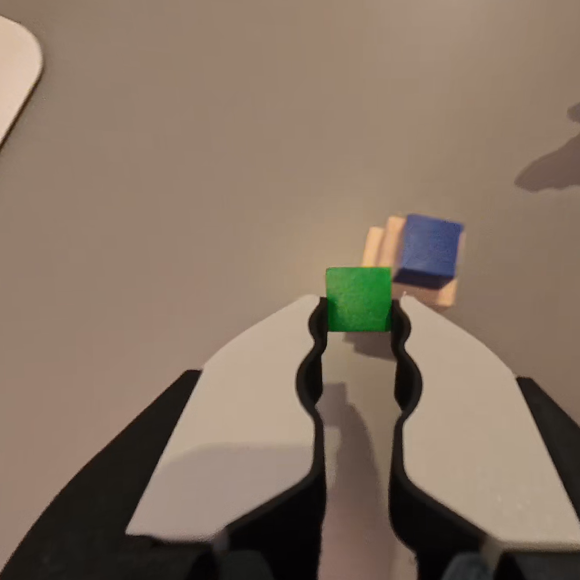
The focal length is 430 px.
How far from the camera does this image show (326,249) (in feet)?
0.992

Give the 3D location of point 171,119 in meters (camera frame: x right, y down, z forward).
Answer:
(-0.075, -0.113, 0.331)

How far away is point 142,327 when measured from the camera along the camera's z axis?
11.84 inches

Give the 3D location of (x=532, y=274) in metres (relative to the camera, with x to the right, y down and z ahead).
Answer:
(0.176, -0.010, 0.286)

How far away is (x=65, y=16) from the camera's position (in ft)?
1.156

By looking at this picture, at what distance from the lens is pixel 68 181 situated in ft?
1.069

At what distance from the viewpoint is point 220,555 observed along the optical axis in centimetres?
6.1

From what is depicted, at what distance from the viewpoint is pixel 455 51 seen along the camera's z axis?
328 mm

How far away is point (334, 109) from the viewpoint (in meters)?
0.324

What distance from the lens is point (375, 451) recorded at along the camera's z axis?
270 mm

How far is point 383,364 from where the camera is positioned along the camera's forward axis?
0.282 m

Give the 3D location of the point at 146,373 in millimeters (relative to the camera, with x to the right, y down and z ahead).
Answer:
(-88, 57, 294)
